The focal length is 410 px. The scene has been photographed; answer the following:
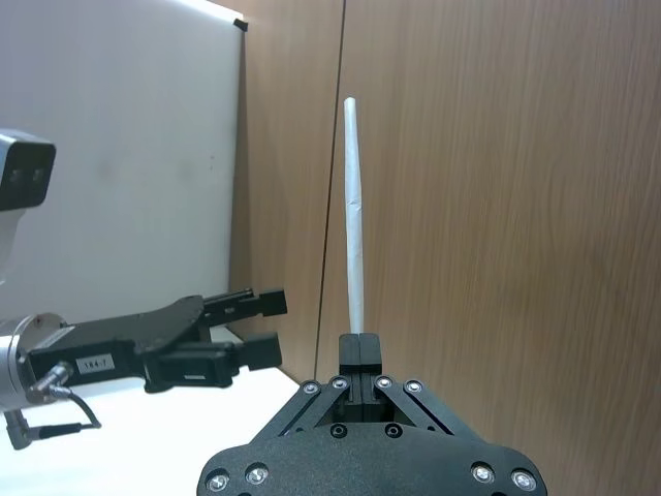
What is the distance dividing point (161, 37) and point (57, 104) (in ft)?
0.720

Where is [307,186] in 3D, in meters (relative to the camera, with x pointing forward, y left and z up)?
(0.670, 0.042, 0.101)

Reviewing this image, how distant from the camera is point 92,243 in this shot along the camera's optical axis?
0.750m

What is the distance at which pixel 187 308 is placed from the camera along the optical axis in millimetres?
270

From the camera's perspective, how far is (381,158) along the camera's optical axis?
1.742 ft

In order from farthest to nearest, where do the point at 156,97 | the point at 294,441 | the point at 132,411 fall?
the point at 156,97
the point at 132,411
the point at 294,441

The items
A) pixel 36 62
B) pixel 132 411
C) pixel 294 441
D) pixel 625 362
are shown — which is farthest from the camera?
pixel 36 62

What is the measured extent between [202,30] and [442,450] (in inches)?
34.50

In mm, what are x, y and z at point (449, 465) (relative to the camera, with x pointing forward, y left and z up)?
(90, -26, -49)

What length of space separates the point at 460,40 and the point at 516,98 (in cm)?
10.1

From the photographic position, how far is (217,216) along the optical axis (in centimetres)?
88.0

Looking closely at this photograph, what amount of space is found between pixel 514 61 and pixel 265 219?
519 mm

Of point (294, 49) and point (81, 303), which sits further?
point (81, 303)

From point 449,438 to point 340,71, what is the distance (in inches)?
22.82

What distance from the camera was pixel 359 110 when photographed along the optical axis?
561 mm

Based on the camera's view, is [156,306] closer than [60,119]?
No

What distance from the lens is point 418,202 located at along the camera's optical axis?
1.583 feet

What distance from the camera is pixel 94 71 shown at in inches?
27.34

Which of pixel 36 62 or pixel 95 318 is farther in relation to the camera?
pixel 95 318

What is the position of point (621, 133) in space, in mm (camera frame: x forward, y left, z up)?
(313, -225, 89)

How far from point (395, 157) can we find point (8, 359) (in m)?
0.424

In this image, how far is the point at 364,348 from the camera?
0.150 meters

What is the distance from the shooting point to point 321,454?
0.095 meters
